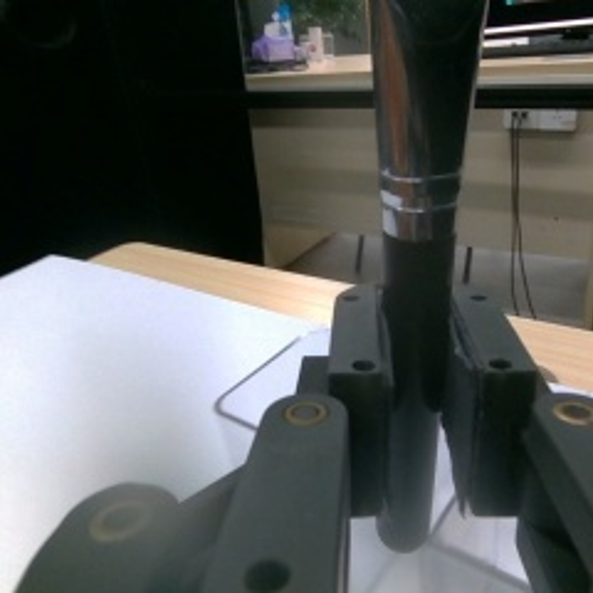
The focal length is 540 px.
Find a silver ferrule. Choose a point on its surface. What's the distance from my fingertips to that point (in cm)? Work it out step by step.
Where the fingertips would meet: pixel (407, 326), depth ≈ 11.2 cm
Silver ferrule: pixel (426, 30), depth ≈ 6.6 cm
Ahead = object depth − fingertip depth = 6.6 − 11.2 = -4.6 cm
Right of the fingertips ≈ -0.1 cm
Down from the fingertips ≈ -3.9 cm
Total distance = √(ahead² + right² + down²) = √((-4.6)² + (-0.1)² + (-3.9)²) = 6.0 cm
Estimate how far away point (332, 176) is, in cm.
165.8
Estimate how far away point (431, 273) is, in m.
0.079
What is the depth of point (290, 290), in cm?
53.2
